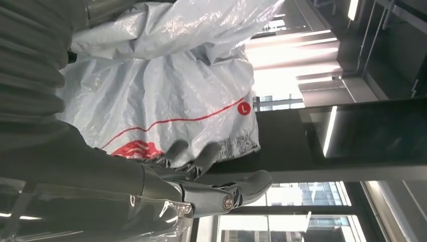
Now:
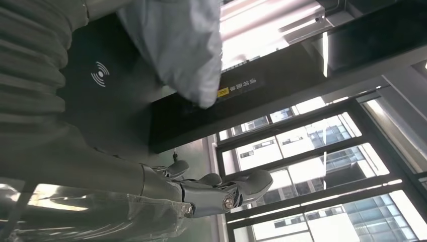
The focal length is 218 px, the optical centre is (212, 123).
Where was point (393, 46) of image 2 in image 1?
[404, 152]
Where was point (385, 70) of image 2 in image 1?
[386, 177]
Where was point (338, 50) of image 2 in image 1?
[339, 134]
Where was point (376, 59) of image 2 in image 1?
[380, 161]
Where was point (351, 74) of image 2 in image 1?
[346, 170]
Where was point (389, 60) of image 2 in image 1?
[395, 168]
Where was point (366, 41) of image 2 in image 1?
[373, 133]
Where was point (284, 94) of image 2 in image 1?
[261, 167]
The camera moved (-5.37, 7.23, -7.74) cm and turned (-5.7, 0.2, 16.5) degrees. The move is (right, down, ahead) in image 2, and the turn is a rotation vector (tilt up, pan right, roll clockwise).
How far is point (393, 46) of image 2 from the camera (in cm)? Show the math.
In image 1: (404, 152)
Lens distortion: small
Corrected for the turn = (404, 152) rotated by (5.7, -0.2, -16.5) degrees = (401, 75)
Parallax in y = 75 - 46 = 29 px
Pixels from centre = 75 - 123 = -48 px
Depth = (focal length · move down - pixels from centre · move ahead) / parallax = (218 · 7.23 - (-48) · (-7.74)) / 29 = (1576.14 - 371.52) / 29 = 1204.62 / 29 = 41.5 cm
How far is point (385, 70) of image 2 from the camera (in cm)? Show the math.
In image 1: (386, 177)
Lens distortion: small
Corrected for the turn = (386, 177) rotated by (5.7, -0.2, -16.5) degrees = (388, 104)
Parallax in y = 104 - 70 = 34 px
Pixels from centre = 104 - 123 = -19 px
Depth = (focal length · move down - pixels from centre · move ahead) / parallax = (218 · 7.23 - (-19) · (-7.74)) / 34 = (1576.14 - 147.06) / 34 = 1429.08 / 34 = 42.0 cm
